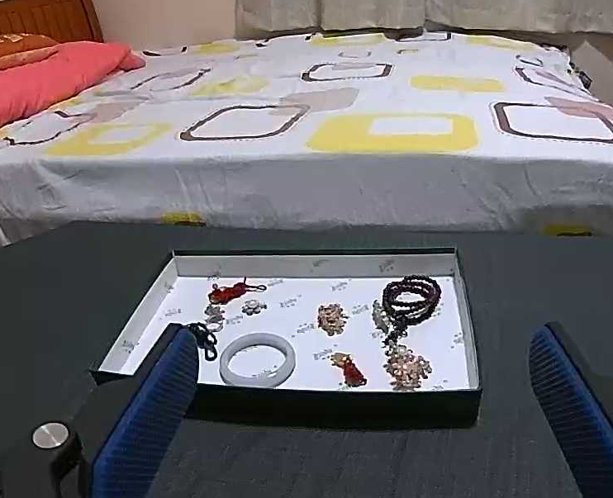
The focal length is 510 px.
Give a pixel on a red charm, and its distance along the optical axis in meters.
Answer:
(234, 292), 0.554 meters

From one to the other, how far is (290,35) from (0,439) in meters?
1.949

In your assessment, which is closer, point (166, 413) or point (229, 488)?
point (166, 413)

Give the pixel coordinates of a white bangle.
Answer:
(258, 361)

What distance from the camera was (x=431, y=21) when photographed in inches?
71.70

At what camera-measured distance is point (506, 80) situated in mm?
1102

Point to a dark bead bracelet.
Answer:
(411,299)

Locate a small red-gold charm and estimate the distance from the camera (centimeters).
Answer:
(349, 369), 43.5 centimeters

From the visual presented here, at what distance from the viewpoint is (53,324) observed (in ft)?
1.786

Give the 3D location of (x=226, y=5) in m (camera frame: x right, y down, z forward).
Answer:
(-0.374, -1.058, 2.043)

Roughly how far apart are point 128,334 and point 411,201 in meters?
0.412

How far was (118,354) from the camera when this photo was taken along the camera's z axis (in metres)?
0.465

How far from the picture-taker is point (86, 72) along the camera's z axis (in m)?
1.549

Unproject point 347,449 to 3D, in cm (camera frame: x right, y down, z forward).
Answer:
(2.8, 15.3, 36.5)

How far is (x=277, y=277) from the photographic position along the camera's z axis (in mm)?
576

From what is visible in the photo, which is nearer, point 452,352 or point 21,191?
point 452,352

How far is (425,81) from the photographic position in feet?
3.627

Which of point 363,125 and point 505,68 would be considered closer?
point 363,125

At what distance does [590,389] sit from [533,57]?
1623 mm

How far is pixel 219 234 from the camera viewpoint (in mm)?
728

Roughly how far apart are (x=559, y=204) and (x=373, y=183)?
26.4 centimetres
